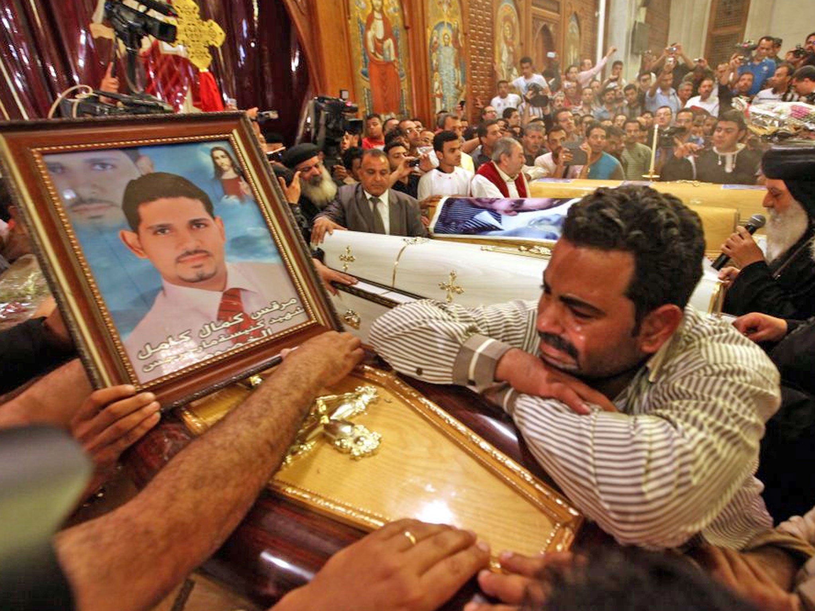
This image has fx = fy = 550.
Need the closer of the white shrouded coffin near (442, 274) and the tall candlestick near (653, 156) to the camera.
Looking at the white shrouded coffin near (442, 274) and the tall candlestick near (653, 156), what sits nearer the lens is the white shrouded coffin.
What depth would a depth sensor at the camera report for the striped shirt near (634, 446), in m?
The striped shirt near (634, 446) is at a depth of 0.79 m.
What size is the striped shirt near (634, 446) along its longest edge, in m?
The overall length of the striped shirt near (634, 446) works out to 0.64 m.
